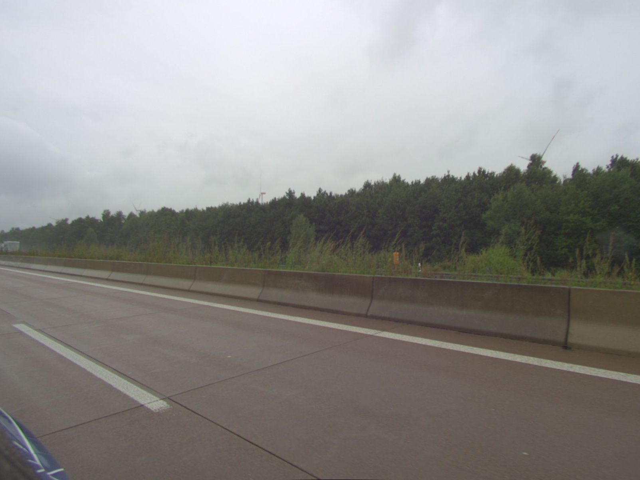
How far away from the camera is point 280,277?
32.7 feet

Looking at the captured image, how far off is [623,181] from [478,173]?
81.3 feet

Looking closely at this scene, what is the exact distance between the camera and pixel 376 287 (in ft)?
26.0

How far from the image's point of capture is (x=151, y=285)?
1452 centimetres

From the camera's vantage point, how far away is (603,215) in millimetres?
44700

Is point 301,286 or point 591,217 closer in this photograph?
point 301,286

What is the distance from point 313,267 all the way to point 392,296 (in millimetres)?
4054

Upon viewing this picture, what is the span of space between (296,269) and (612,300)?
666cm

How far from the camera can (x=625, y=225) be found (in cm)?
4323

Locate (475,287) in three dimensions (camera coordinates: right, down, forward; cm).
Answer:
(258, 76, 651)

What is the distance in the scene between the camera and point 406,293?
7.37 meters

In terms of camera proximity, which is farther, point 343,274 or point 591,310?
point 343,274

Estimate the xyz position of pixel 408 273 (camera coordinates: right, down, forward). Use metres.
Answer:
(1.81, 0.66, 8.06)

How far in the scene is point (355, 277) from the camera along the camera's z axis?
8.29 m

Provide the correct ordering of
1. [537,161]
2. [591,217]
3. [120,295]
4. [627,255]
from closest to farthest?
[627,255], [120,295], [591,217], [537,161]

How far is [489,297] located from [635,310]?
1887mm

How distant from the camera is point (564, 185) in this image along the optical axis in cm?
5501

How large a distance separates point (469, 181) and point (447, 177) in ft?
16.5

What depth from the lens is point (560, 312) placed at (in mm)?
5604

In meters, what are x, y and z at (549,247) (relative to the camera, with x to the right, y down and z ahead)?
(27.11, 0.92, 45.84)

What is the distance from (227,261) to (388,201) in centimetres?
5302

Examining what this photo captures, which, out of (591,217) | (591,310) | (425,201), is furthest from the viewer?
(425,201)

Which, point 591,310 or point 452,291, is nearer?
point 591,310
